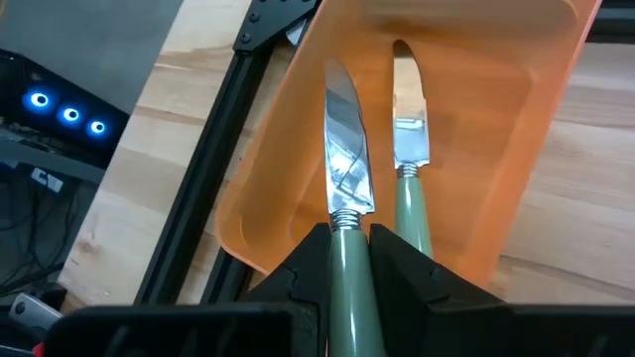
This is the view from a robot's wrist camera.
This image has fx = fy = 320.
Edge to edge, how wide is the blade at <349, 181>?
Answer:
0.6 in
I need the actual distance from the blade at <349, 181> to the knife at <355, 340>, not the on-screen one.
Answer:
1.8 in
Tell me which of the blade at <349, 181> and the orange bin sits nearer to the lens.
Answer:
the blade
If I'm looking through this camera, how far away is the knife at <355, 340>?
Answer:
3.0 in
